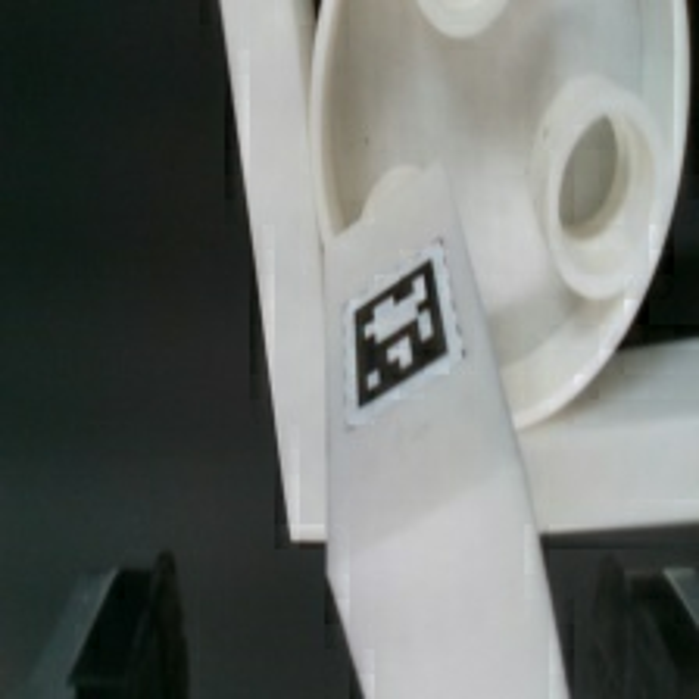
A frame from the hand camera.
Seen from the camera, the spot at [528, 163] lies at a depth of 16.1 cm.
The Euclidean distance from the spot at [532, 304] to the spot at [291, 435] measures 8.6 cm.
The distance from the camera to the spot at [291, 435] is 16.7 cm.
